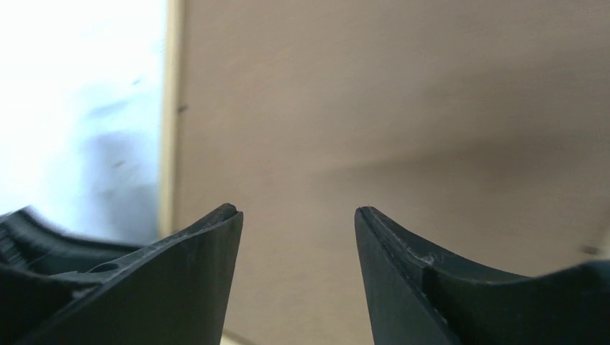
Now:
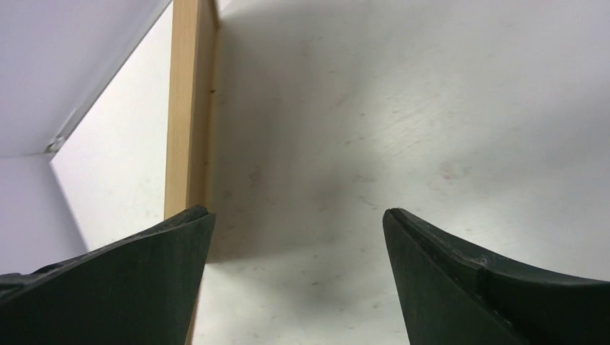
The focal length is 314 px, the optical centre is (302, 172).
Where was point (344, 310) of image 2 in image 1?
out of view
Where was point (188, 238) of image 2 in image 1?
on the gripper
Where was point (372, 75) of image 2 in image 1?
out of view
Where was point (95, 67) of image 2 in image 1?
out of view
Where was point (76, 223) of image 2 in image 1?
out of view
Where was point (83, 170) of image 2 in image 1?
out of view
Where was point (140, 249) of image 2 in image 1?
on the gripper
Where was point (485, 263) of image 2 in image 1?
on the gripper
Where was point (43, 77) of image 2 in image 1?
out of view
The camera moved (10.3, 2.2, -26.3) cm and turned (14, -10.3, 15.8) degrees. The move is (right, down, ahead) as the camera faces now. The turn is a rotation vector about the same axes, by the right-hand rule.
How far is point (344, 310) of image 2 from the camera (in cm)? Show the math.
In image 1: out of view, so can't triangulate
Depth ≈ 46.2 cm
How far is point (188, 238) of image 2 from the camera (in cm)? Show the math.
In image 1: it moves with the camera, so can't triangulate
Depth ≈ 12.0 cm
